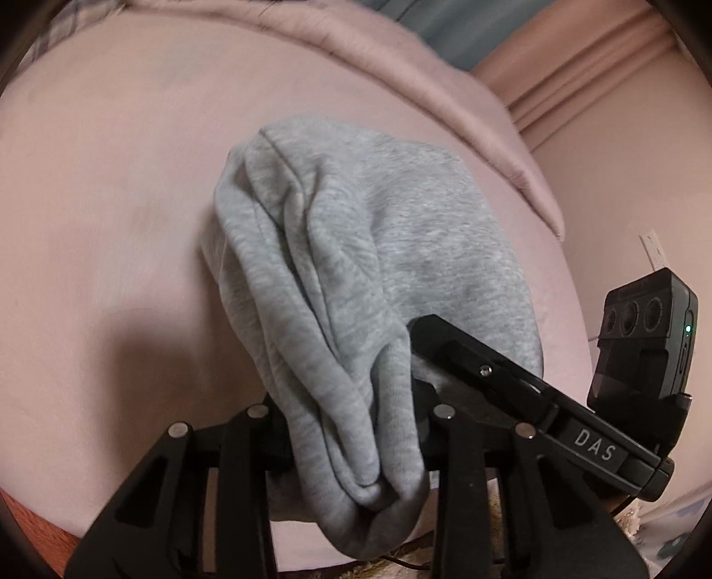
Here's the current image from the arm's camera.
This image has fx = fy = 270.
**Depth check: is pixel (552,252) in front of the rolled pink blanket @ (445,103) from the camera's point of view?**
no

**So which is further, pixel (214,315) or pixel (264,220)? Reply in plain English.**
Of the pair pixel (214,315) and pixel (264,220), the one farther out is pixel (214,315).

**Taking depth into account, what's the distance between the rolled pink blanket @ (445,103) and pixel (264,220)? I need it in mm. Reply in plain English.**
Pixel (264,220) lies at a distance from the rolled pink blanket @ (445,103) of about 629 mm.

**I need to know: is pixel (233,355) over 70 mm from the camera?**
yes

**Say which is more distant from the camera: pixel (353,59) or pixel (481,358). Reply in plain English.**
From the camera's viewpoint, the farther of pixel (353,59) and pixel (481,358) is pixel (353,59).

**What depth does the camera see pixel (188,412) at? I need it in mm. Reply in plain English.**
The camera's distance to pixel (188,412) comes out to 124 mm.

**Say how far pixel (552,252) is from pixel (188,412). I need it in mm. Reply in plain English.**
distance from pixel (552,252) to pixel (188,412) is roughly 950 mm

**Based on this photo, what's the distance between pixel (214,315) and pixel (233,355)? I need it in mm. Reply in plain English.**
Straight-line distance, pixel (214,315) to pixel (233,355): 29 mm.

